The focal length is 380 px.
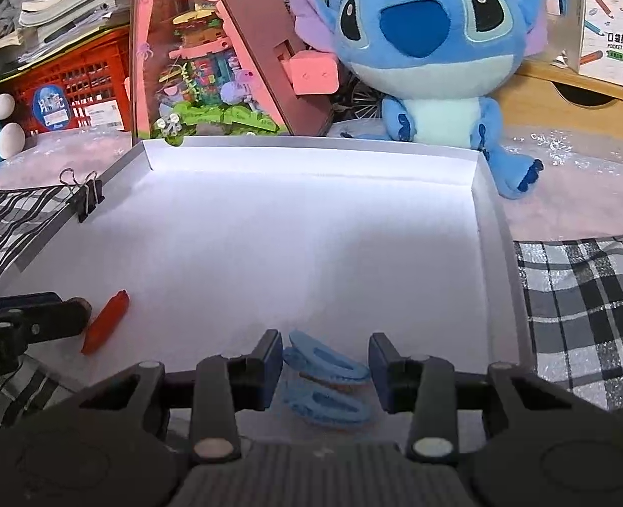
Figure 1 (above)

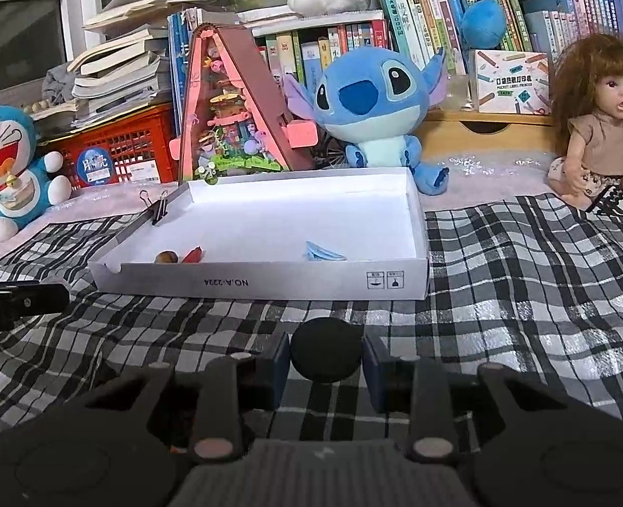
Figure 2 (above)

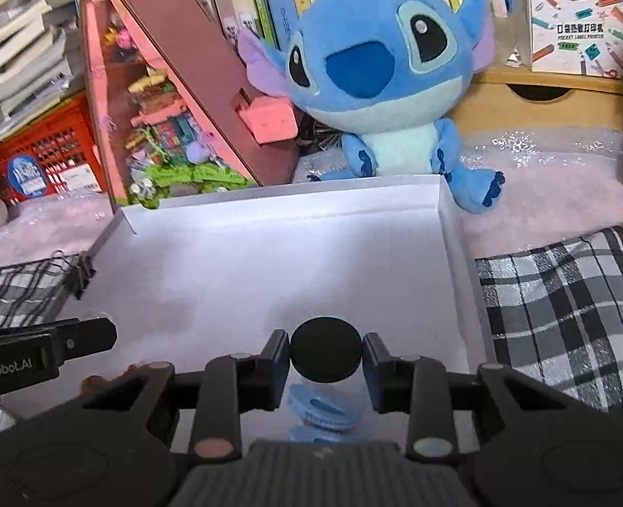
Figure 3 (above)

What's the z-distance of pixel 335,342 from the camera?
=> The z-distance from the camera to pixel 335,342 is 0.151 m.
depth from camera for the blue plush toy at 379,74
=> The distance from the camera to the blue plush toy at 379,74 is 0.223 m.
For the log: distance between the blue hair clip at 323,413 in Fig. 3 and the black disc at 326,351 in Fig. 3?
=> Measured in 3D, the distance from the blue hair clip at 323,413 in Fig. 3 to the black disc at 326,351 in Fig. 3 is 0.050 m.
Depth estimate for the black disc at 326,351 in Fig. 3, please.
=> The scene depth at the black disc at 326,351 in Fig. 3 is 0.149 m.
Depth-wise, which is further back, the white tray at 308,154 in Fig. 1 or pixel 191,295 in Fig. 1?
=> Comparing how far the white tray at 308,154 in Fig. 1 and pixel 191,295 in Fig. 1 are from the camera, the farther is the white tray at 308,154 in Fig. 1.
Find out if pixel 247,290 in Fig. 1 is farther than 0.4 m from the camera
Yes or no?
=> no
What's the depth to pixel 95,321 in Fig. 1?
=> Measured from the camera, pixel 95,321 in Fig. 1 is 0.189 m away.
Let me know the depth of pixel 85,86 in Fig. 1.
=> Along the camera's viewing axis, pixel 85,86 in Fig. 1 is 0.404 m out.
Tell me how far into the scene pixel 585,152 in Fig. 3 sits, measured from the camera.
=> Measured from the camera, pixel 585,152 in Fig. 3 is 0.300 m away.
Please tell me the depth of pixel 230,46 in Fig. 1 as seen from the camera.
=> Pixel 230,46 in Fig. 1 appears at a camera distance of 0.268 m.
